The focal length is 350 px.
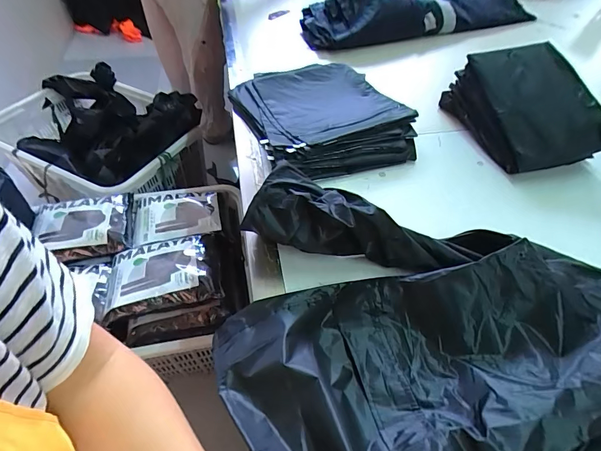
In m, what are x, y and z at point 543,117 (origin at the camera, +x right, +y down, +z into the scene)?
(0.461, -0.205, 0.668)

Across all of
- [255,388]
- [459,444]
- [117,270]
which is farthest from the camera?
[117,270]

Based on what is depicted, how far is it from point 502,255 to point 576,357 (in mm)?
148

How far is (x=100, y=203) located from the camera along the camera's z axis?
111.7 centimetres

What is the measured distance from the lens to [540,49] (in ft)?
2.54

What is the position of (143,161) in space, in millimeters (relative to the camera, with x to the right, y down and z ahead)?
(-615, -252, 1383)

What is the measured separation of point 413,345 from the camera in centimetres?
48.4

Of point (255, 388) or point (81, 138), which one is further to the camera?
point (81, 138)

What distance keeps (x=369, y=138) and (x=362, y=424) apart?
0.51 meters

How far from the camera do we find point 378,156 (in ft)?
2.35

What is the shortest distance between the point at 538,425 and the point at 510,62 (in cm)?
73.0

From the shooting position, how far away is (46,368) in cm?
23.9

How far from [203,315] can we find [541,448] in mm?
769

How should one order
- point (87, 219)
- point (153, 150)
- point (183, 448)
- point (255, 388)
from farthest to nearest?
point (153, 150), point (87, 219), point (255, 388), point (183, 448)

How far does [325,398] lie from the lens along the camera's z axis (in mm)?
400

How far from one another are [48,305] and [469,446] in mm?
413

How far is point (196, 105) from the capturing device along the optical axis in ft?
5.01

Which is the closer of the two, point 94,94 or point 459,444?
point 459,444

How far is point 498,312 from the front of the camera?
48.2 centimetres

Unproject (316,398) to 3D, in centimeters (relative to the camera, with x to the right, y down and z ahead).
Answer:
(1.8, 19.8, 40.4)

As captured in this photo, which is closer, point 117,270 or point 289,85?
point 289,85

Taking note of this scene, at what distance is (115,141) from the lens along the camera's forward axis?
144.4 centimetres

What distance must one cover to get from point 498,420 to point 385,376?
0.13m
